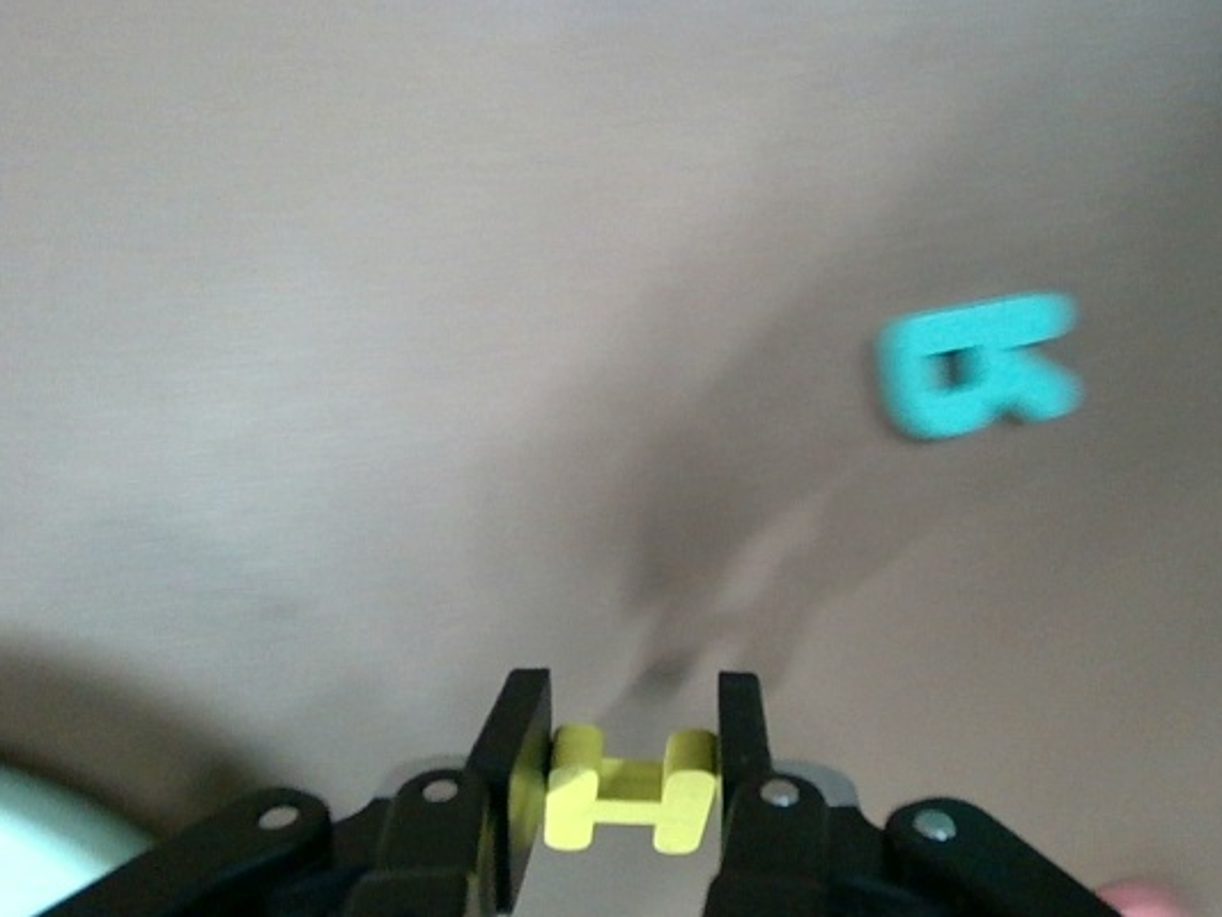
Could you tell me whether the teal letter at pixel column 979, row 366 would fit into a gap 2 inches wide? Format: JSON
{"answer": true}
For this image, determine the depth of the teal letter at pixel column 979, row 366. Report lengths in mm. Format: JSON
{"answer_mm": 175}
